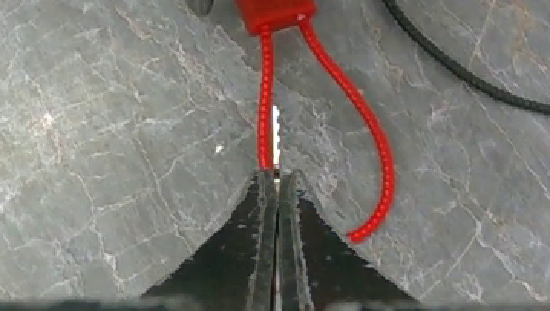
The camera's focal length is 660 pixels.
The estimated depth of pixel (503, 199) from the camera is 0.323 meters.
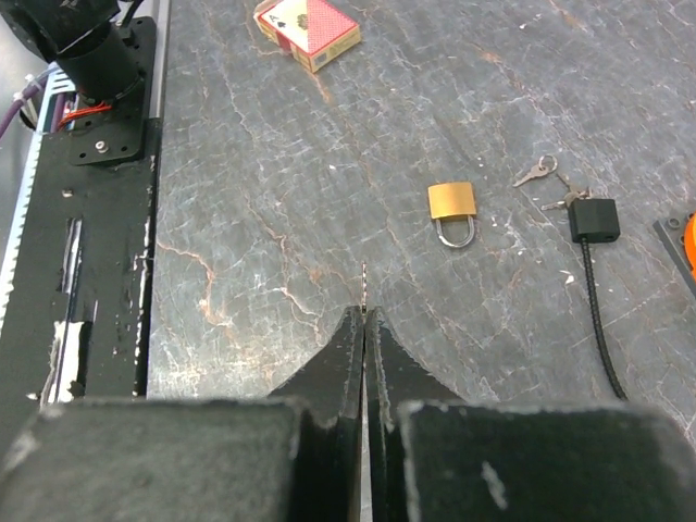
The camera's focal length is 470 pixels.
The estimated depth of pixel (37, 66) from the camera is 0.530 meters.
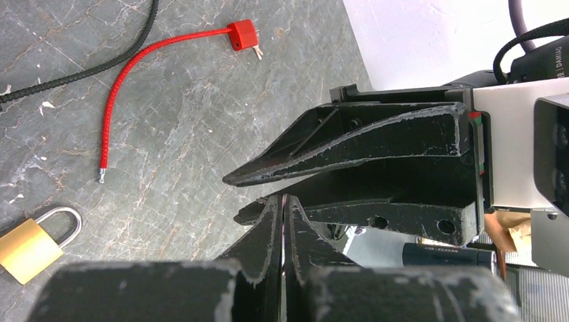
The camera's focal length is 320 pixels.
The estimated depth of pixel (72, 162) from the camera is 0.262 meters.
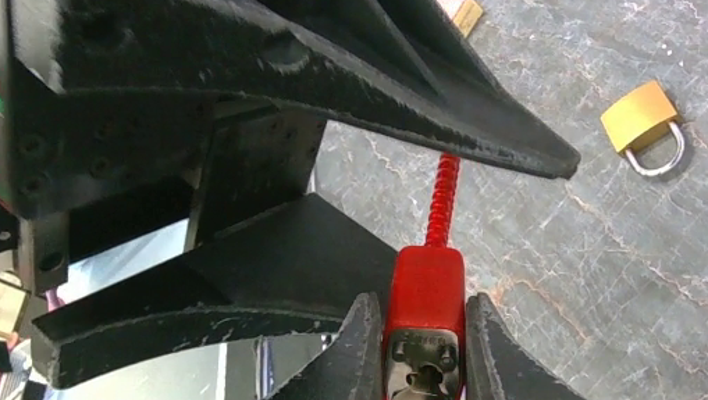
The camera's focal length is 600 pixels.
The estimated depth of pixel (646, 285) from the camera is 0.273 meters.
